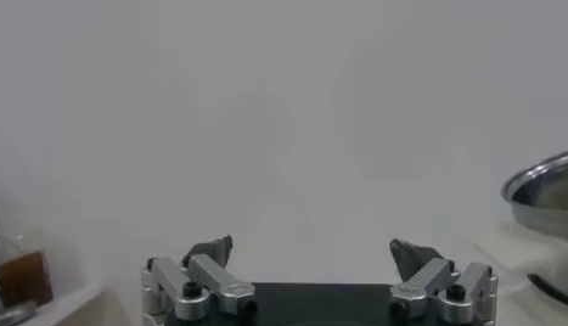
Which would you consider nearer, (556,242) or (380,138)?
(556,242)

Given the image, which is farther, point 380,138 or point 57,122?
point 57,122

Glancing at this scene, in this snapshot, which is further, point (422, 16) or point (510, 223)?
point (422, 16)

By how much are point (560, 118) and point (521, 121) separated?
0.190ft

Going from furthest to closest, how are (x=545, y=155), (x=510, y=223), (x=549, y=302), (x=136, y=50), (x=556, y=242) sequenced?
1. (x=136, y=50)
2. (x=545, y=155)
3. (x=510, y=223)
4. (x=549, y=302)
5. (x=556, y=242)

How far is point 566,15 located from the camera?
58.1 centimetres

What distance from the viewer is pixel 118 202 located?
2.279 ft

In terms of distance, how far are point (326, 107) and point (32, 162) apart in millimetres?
517

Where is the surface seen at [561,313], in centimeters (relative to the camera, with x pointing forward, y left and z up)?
(30.2, -21.3, -11.5)

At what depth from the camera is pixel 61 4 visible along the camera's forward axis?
0.670m

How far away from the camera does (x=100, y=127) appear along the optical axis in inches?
26.93

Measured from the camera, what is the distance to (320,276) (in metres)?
0.667

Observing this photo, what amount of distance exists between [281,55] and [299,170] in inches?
7.40

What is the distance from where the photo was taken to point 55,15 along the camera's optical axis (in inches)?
26.50

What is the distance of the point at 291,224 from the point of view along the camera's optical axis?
2.180 feet

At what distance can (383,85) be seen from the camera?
0.623m

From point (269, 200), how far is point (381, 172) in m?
0.187

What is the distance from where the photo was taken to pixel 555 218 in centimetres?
28.1

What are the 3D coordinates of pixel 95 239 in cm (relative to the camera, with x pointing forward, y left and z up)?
(70.6, 32.6, -13.1)

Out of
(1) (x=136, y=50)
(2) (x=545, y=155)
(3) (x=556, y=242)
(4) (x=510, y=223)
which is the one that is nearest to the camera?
(3) (x=556, y=242)

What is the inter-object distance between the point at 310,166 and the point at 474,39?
12.71 inches

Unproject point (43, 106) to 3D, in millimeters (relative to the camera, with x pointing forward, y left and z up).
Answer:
(692, 412, 97)

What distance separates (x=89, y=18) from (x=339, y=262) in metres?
0.580
